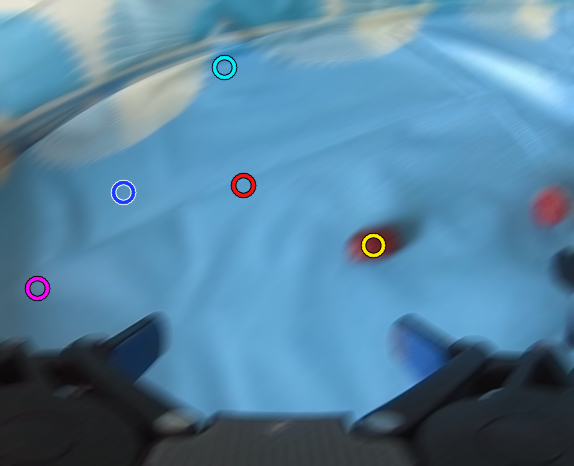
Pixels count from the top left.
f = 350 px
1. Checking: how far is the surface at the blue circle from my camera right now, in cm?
roughly 29.1 cm
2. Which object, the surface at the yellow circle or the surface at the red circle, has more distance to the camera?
the surface at the red circle
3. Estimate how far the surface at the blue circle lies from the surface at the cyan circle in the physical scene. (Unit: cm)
roughly 18.8 cm
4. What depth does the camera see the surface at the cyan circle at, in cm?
roughly 36.8 cm
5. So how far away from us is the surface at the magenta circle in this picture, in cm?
roughly 24.3 cm
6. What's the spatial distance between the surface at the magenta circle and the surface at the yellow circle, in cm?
roughly 27.3 cm
